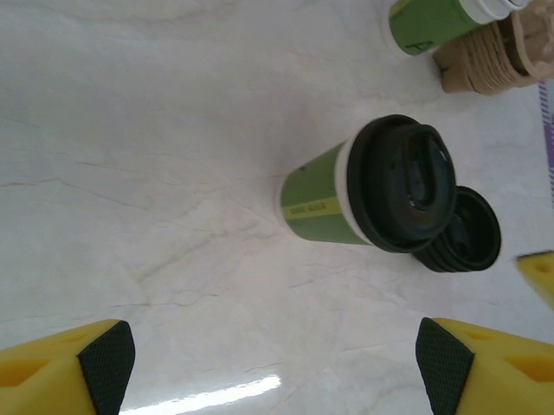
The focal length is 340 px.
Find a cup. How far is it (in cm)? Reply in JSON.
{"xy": [379, 190], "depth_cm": 19.4}
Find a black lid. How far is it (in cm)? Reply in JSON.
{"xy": [468, 245], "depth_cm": 36.4}
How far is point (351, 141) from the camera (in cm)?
20.8
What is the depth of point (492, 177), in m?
0.50
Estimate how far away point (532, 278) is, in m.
0.12
